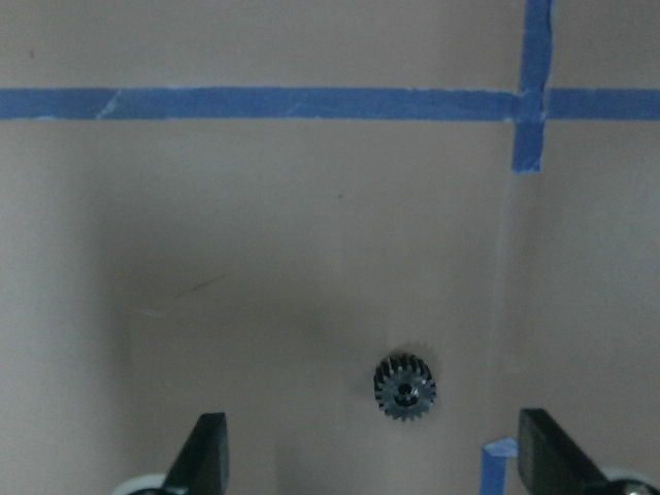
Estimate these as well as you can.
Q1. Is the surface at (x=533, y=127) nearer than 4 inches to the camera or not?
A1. No

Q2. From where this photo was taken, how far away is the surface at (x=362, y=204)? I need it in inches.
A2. 6.4 inches

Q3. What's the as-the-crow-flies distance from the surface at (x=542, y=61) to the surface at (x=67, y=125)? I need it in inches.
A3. 6.1 inches

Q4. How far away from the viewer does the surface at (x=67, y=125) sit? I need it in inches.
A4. 6.2 inches

